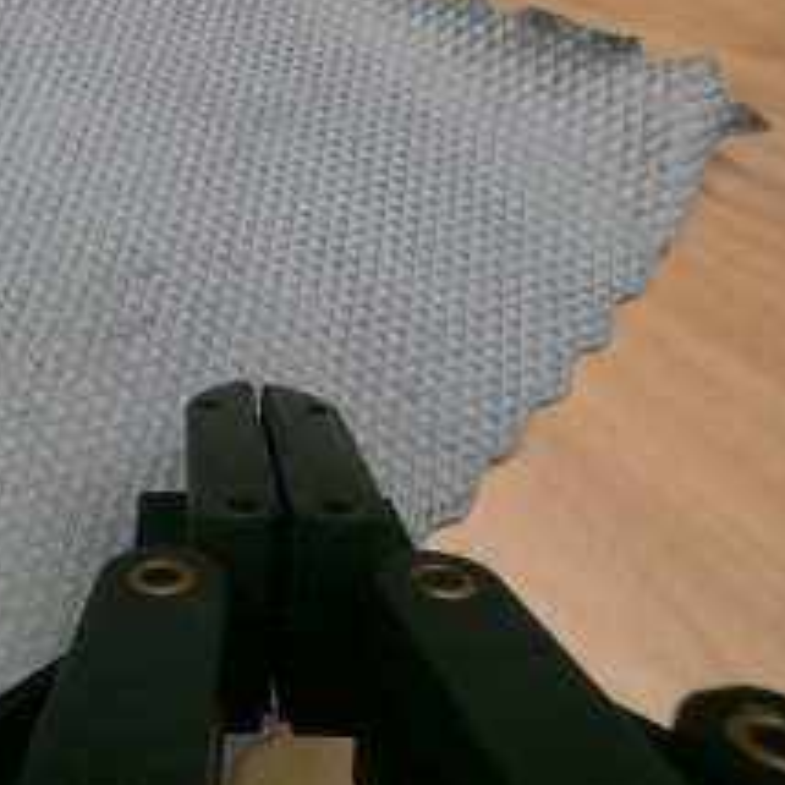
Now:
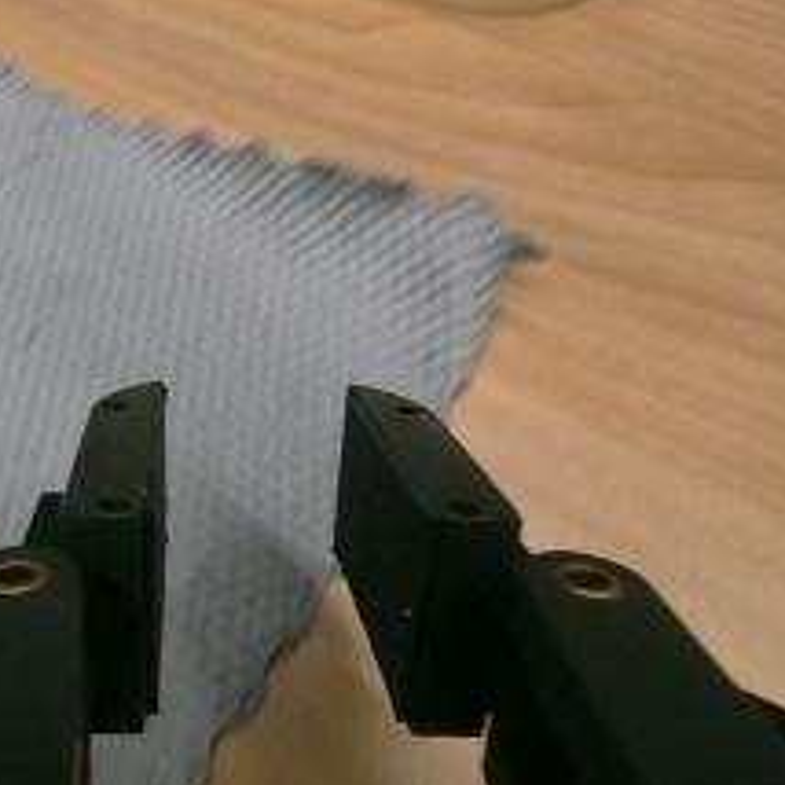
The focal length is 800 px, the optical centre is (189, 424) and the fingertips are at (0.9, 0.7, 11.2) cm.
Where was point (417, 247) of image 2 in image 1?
[635, 107]
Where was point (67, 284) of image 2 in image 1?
[269, 107]
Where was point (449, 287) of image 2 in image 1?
[665, 149]
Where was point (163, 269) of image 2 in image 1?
[365, 106]
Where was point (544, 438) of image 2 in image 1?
[748, 303]
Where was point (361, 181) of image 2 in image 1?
[581, 37]
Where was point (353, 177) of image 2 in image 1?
[574, 33]
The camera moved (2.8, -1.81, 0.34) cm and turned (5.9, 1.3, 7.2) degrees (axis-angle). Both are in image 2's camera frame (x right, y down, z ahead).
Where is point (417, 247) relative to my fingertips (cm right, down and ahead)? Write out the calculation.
In image 1: (635, 107)
Lens distortion: small
With the camera's turn undone = (635, 107) rotated by (-5.9, -1.3, -7.2) degrees = (560, 153)
Shift in x = 560 − 417 = 143 px
Pixels from centre = 560 − 189 = 371 px
Depth = (focal length × move right − pixels from centre × move ahead) / shift = (800 × 2.8 − 371 × 0.34) / 143 = (2240 − 126.14) / 143 = 2113.86 / 143 = 14.8 cm
Right of the camera = (x − centre x) × depth / focal length = (417 − 189) × 14.8 / 800 = 4.2 cm
Down from the camera = (y − centre y) × depth / focal length = (247 − 424) × 14.8 / 800 = -3.3 cm
Offset = (right, down, depth) − fingertips = (4.2, -3.3, 14.8) − (0.9, 0.7, 11.2) = (3.3, -4.0, 3.6) cm
Between the fingers? no
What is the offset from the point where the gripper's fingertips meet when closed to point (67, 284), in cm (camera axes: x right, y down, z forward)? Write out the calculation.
In image 1: (269, 107)
Lens distortion: small
With the camera's turn undone = (269, 107) rotated by (-5.9, -1.3, -7.2) degrees = (214, 193)
Shift in x = 214 − 67 = 147 px
Pixels from centre = 214 − 189 = 25 px
Depth = (focal length × move right − pixels from centre × move ahead) / shift = (800 × 2.8 − 25 × 0.34) / 147 = (2240 − 8.5) / 147 = 2231.5 / 147 = 15.2 cm
Right of the camera = (x − centre x) × depth / focal length = (67 − 189) × 15.2 / 800 = -2.3 cm
Down from the camera = (y − centre y) × depth / focal length = (284 − 424) × 15.2 / 800 = -2.7 cm
Offset = (right, down, depth) − fingertips = (-2.3, -2.7, 15.2) − (0.9, 0.7, 11.2) = (-3.2, -3.4, 4.0) cm
Between the fingers? no
